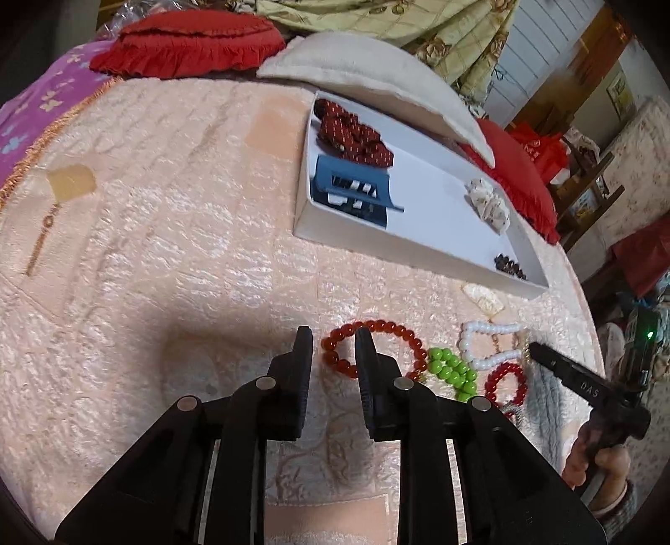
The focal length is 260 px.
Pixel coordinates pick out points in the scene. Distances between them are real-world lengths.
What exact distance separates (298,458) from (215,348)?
0.068 meters

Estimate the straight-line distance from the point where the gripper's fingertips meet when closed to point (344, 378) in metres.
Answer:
0.023

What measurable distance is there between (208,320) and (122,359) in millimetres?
52

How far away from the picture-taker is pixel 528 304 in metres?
0.268

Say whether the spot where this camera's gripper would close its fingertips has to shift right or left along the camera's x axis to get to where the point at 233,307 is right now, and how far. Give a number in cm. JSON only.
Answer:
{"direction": "left", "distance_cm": 5.1}

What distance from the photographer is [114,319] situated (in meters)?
0.096

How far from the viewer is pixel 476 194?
0.303 metres

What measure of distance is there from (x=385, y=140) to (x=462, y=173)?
0.456 feet

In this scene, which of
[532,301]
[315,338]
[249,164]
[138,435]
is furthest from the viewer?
[532,301]

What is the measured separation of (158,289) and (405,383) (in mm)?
125

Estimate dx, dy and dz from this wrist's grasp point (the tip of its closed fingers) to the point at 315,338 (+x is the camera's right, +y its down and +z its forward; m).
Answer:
(-0.009, 0.000, 0.008)

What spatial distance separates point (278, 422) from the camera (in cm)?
6.4

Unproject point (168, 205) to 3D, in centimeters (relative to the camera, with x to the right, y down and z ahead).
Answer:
(-10.6, -4.5, 14.0)

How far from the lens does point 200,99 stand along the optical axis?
211mm

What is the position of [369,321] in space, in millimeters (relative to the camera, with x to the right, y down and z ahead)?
(24, 29, 157)

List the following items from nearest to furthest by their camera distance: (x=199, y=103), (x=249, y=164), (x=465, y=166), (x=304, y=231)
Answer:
(x=304, y=231) → (x=249, y=164) → (x=199, y=103) → (x=465, y=166)

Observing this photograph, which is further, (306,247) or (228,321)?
(306,247)

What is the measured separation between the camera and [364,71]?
0.952 ft

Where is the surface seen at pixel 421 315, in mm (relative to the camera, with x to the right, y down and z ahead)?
(65, 30, 178)

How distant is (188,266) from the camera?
128 mm

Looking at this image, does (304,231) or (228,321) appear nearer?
(228,321)

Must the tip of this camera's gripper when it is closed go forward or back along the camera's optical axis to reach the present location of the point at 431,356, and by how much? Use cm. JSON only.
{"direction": "forward", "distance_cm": 3.0}

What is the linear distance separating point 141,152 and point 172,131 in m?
0.040

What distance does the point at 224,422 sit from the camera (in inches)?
2.47

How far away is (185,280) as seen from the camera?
0.123m

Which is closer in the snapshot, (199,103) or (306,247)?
(306,247)

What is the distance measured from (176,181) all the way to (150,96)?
17.4cm
